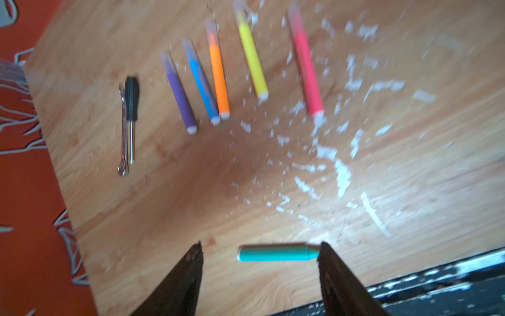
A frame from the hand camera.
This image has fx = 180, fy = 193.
Prompt: right or left: where does the pen cap seen at [211, 28] have to go to get to the pink pen seen at [314, 103]?
[A] right
[B] left
Response: [A]

Prompt: In this gripper-camera shot, is the green pen seen at [258, 252] positioned more than 10 cm from the fingertips, measured point to point?
[A] Yes
[B] No
Response: [A]

Prompt: Relative to the photo, should the pen cap seen at [211, 28] be pushed down or up so it arrives at the pink pen seen at [314, 103]?
[A] down
[B] up
Response: [A]

Prompt: Is 15 cm of forward travel too little to carry the fingertips to the point where they line up with the pen cap seen at [211, 28]?
[A] No
[B] Yes
Response: [B]

Prompt: Would the fingertips end up beyond the pink pen seen at [314, 103] if the gripper moved forward exactly 7 cm?
[A] No
[B] Yes
Response: [A]

